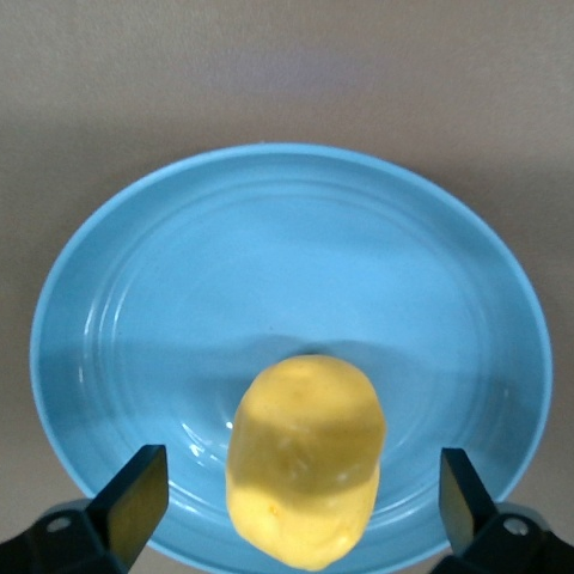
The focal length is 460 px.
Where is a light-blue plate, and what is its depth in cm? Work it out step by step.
Position in the image: (244, 257)
Edges: (31, 358), (549, 358)
Apparent span = 549 - 31 = 518 px
Actual span ~ 19.1 cm
Distance from the camera = focal length * actual span / apparent span = 460 * 19.1 / 518 = 17.0 cm
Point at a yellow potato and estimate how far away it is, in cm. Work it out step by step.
Position in the image: (310, 425)
Edges: (230, 449), (378, 472)
Apparent span = sqrt((378 - 230)**2 + (472 - 449)**2) = 150 px
Actual span ~ 5.6 cm
Distance from the camera = focal length * actual span / apparent span = 460 * 5.6 / 150 = 17.2 cm
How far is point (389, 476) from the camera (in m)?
0.21
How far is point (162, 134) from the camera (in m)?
0.17
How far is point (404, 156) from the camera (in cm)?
16.8
